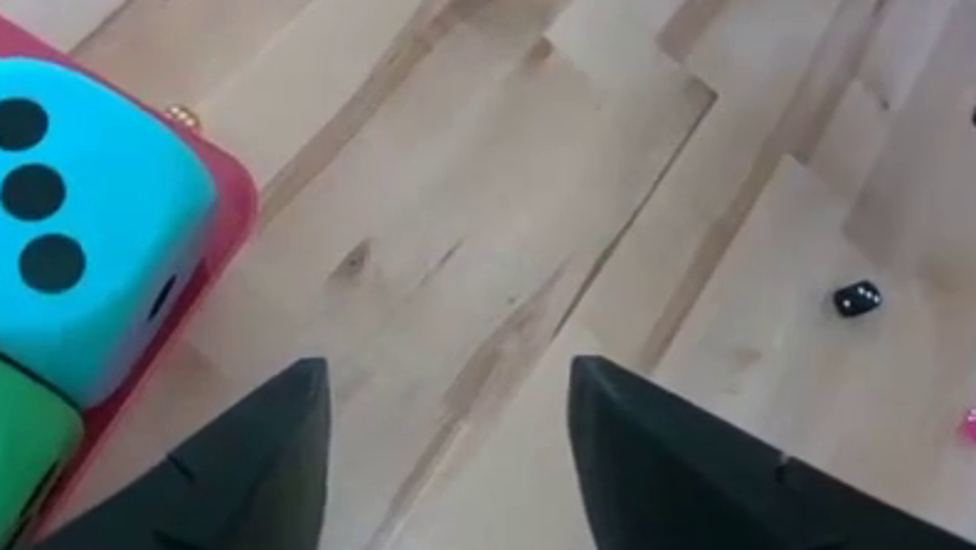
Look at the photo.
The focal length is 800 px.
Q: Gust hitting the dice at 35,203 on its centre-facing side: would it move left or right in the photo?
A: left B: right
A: A: left
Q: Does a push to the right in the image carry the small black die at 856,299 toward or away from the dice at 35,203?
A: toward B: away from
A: B: away from
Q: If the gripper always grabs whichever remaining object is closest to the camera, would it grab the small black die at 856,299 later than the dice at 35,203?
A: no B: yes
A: B: yes
